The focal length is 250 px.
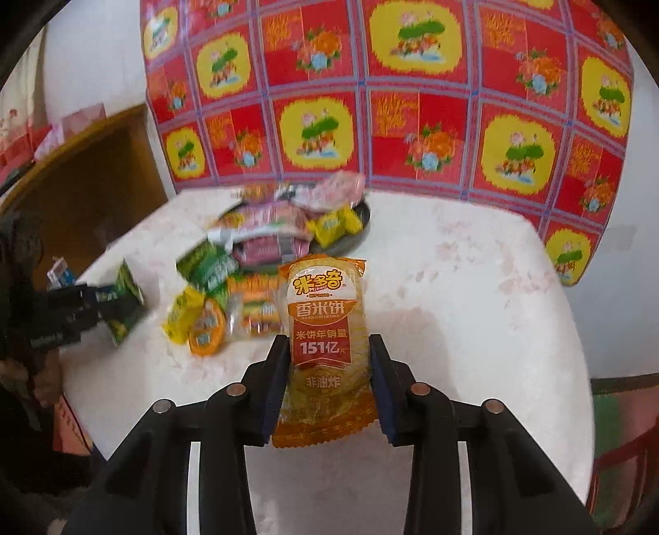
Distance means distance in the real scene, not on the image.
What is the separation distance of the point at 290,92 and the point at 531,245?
369 mm

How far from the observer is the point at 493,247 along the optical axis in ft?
0.707

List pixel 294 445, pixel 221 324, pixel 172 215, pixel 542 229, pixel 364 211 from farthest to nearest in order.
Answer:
pixel 172 215 > pixel 542 229 > pixel 364 211 > pixel 221 324 > pixel 294 445

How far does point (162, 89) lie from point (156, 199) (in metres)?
0.275

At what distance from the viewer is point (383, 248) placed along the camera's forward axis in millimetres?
235

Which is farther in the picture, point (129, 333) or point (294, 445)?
point (129, 333)

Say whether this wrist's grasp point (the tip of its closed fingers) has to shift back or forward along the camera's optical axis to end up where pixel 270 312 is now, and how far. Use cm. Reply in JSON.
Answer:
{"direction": "forward", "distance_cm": 3.1}

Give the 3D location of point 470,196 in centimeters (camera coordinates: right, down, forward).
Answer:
(20.4, -11.6, 31.3)

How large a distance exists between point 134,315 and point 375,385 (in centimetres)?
21.4

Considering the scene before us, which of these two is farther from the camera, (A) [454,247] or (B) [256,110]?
(B) [256,110]

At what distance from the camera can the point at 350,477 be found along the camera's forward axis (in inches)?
3.85

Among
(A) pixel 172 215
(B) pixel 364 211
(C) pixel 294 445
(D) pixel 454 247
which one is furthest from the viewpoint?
(A) pixel 172 215

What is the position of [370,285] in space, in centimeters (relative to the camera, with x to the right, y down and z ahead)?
(3.2, 0.8, 20.1)

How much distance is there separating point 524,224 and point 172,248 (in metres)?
0.443

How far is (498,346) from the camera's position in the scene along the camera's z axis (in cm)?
13.8

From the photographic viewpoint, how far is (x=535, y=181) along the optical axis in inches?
9.99

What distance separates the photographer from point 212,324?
16.0 cm

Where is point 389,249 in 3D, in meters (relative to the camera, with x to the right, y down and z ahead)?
(0.055, -0.025, 0.233)

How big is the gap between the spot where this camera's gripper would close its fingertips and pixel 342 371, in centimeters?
2.8

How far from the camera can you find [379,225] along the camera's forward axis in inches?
10.52

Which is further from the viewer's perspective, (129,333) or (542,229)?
(542,229)

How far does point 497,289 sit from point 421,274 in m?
0.068

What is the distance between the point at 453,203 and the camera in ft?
0.971

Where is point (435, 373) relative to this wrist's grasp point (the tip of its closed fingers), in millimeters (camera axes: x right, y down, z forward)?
(63, 22, 7)

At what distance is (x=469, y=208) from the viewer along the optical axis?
0.283 meters

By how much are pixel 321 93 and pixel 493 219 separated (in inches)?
11.07

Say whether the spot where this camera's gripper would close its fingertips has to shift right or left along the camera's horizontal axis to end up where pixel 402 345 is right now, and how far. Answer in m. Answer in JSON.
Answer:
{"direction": "right", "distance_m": 0.046}
